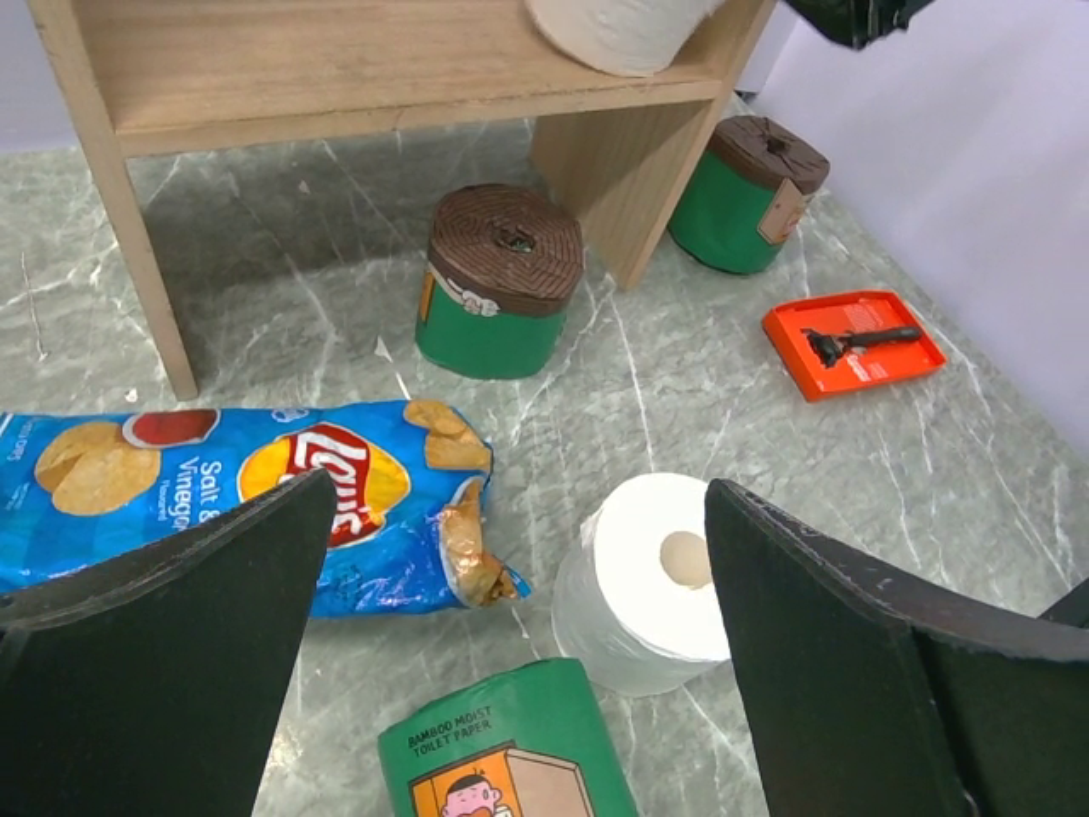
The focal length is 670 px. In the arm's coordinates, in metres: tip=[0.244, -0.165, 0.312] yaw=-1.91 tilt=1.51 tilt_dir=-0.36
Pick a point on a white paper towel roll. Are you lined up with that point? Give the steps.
White paper towel roll: pixel (637, 613)
Going straight down, the gripper lands at: (421, 702)
Error right in the picture ≈ 0.107 m
Error up in the picture ≈ 0.048 m
Picture right, in the arm's axes = (cos(yaw), sin(yaw)) = (cos(-1.91), sin(-1.91)) = (-0.333, -0.943)
Picture up, in the arm's axes = (-sin(yaw), cos(yaw)) = (0.943, -0.333)
Move = error right × picture right + error up × picture up = 0.107 × (-0.333, -0.943) + 0.048 × (0.943, -0.333) = (0.010, -0.117) m
Target = tip + move = (0.244, -0.165) + (0.010, -0.117) = (0.254, -0.282) m
Distance to move = √(0.010² + (-0.117)²) = 0.117 m
Lined up (within 0.02 m)? 0.117 ≥ 0.02, so no
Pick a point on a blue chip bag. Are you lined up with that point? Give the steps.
Blue chip bag: pixel (92, 485)
Going straight down, the gripper lands at: (421, 702)
Error right in the picture ≈ -0.199 m
Error up in the picture ≈ 0.113 m
Picture right, in the arm's axes = (cos(yaw), sin(yaw)) = (cos(-1.91), sin(-1.91)) = (-0.333, -0.943)
Picture up, in the arm's axes = (-sin(yaw), cos(yaw)) = (0.943, -0.333)
Move = error right × picture right + error up × picture up = -0.199 × (-0.333, -0.943) + 0.113 × (0.943, -0.333) = (0.173, 0.150) m
Target = tip + move = (0.244, -0.165) + (0.173, 0.150) = (0.417, -0.015) m
Distance to move = √(0.173² + 0.150²) = 0.229 m
Lined up (within 0.02 m)? 0.229 ≥ 0.02, so no
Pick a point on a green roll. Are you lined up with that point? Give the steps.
Green roll: pixel (516, 744)
Going straight down, the gripper lands at: (421, 702)
Error right in the picture ≈ 0.043 m
Error up in the picture ≈ -0.019 m
Picture right, in the arm's axes = (cos(yaw), sin(yaw)) = (cos(-1.91), sin(-1.91)) = (-0.333, -0.943)
Picture up, in the arm's axes = (-sin(yaw), cos(yaw)) = (0.943, -0.333)
Move = error right × picture right + error up × picture up = 0.043 × (-0.333, -0.943) + (-0.019) × (0.943, -0.333) = (-0.032, -0.034) m
Target = tip + move = (0.244, -0.165) + (-0.032, -0.034) = (0.212, -0.199) m
Distance to move = √((-0.032)² + (-0.034)²) = 0.047 m
Lined up (within 0.02 m)? 0.047 ≥ 0.02, so no
